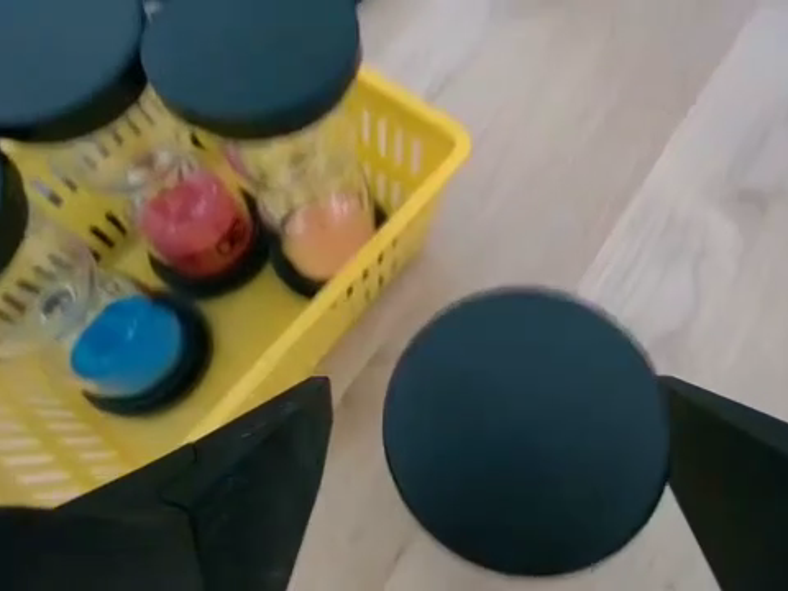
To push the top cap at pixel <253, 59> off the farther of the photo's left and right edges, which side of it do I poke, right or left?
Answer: Left
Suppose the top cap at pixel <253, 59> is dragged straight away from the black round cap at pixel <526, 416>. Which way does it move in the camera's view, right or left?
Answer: Left
